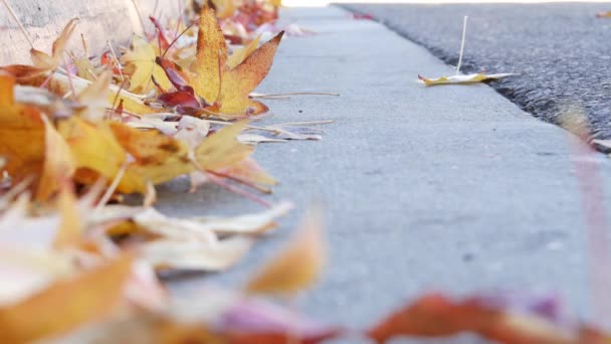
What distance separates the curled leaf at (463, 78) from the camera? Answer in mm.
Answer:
Looks like 1200mm.
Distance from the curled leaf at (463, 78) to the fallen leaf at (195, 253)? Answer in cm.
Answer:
roughly 61.5cm
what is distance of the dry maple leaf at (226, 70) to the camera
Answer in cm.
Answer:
Estimated at 89.6cm.
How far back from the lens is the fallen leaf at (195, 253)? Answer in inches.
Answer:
Its depth is about 24.8in.
